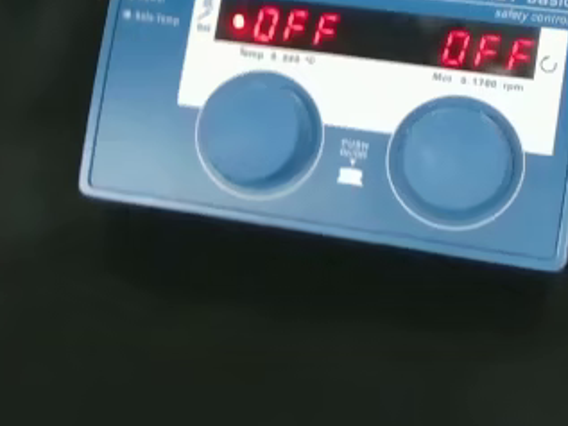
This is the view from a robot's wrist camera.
(1) Say the depth of the lit red displays seen at (382, 34). (Unit: millimeters) A rough figure will do. Answer in a sentence.
Solution: The distance from the camera to the lit red displays seen at (382, 34) comes out to 346 mm.
(2) Can you tell how far the spot at pixel (239, 51) is from the camera? (Unit: millimeters) A rough figure will do. Answer in a sentence.
Solution: The spot at pixel (239, 51) lies at roughly 353 mm from the camera.
(3) The spot at pixel (468, 206): less than 150 mm from camera? Answer yes or no.
Solution: No.
(4) Compute the depth of the spot at pixel (224, 213) in camera coordinates. (Unit: millimeters) A rough figure will do. Answer in a sentence.
Solution: The spot at pixel (224, 213) is at a depth of 349 mm.
(5) Which is farther out, the spot at pixel (328, 153) or the spot at pixel (52, 18)? Answer in a sentence.
Solution: When the spot at pixel (328, 153) and the spot at pixel (52, 18) are compared by camera distance, the farther is the spot at pixel (52, 18).
(6) distance the spot at pixel (448, 117) and the lit red displays seen at (382, 34)
(Unit: millimeters) A rough figure will do. Answer in a sentence.
Solution: Measured point to point, the spot at pixel (448, 117) and the lit red displays seen at (382, 34) are 35 mm apart.
(7) i need the depth for the spot at pixel (448, 117)
(Unit: millimeters) A rough figure will do. Answer in a sentence.
Solution: The spot at pixel (448, 117) lies at roughly 337 mm from the camera.
(8) Would you say the spot at pixel (395, 280) lies more than 100 mm from where the camera is? Answer yes or no.
Solution: Yes.
